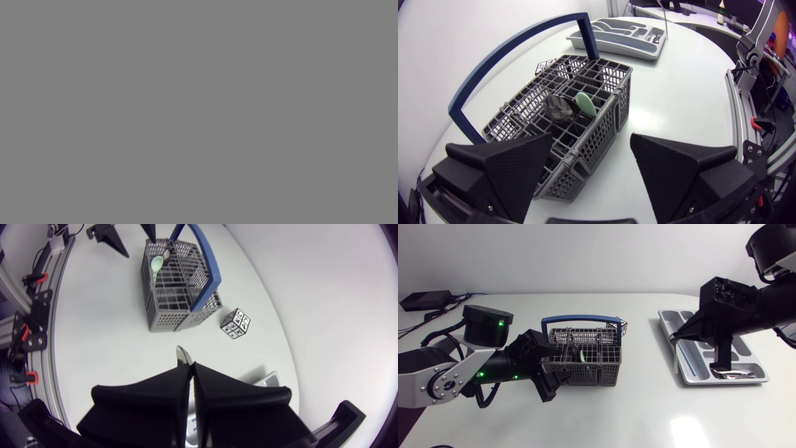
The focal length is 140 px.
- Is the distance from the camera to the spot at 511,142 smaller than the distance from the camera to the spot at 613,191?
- Yes.
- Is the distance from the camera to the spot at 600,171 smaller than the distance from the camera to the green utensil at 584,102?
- No.
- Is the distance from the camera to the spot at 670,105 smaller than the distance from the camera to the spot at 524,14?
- Yes.
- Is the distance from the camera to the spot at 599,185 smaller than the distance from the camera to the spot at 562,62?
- Yes.
